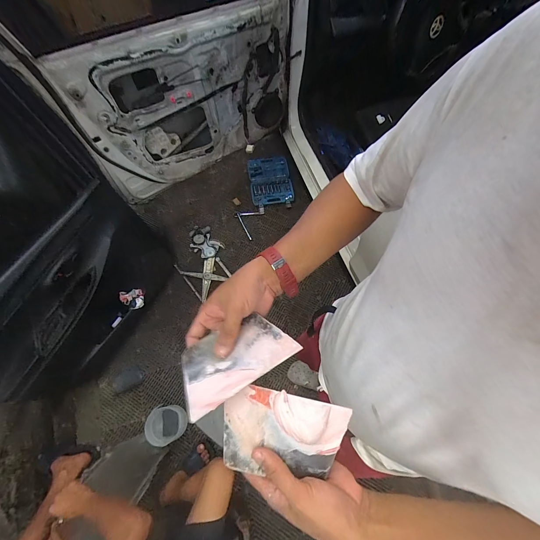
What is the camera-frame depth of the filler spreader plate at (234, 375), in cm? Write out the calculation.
Opposite edges: (188, 418), (298, 343)
Real size across the view ≈ 17.1 cm
Apparent size = √((298 − 188)² + (418 − 343)²) = 133 px
Focal length ≈ 270 px
Distance from the camera = focal length × real size / apparent size = 270 × 17.1 / 133 = 34.7 cm
